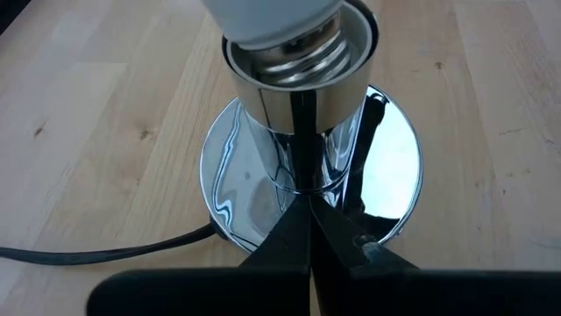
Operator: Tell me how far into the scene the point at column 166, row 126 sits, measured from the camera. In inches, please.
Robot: Looking through the camera, the point at column 166, row 126 is about 6.4 in away.
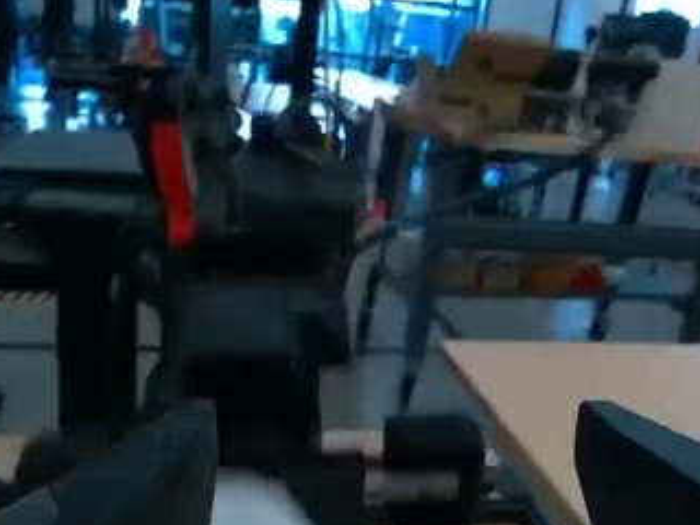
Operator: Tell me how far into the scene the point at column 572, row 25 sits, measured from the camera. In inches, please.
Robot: Looking through the camera, the point at column 572, row 25 is about 201.0 in away.
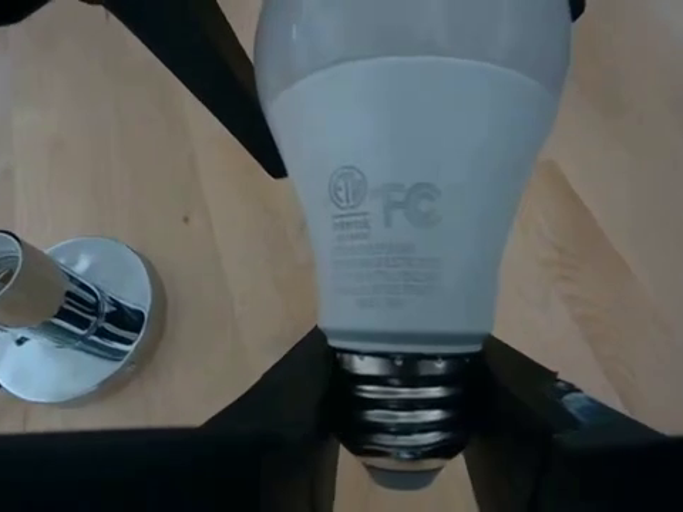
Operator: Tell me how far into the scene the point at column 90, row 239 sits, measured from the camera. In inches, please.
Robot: Looking through the camera, the point at column 90, row 239 is about 11.1 in away.
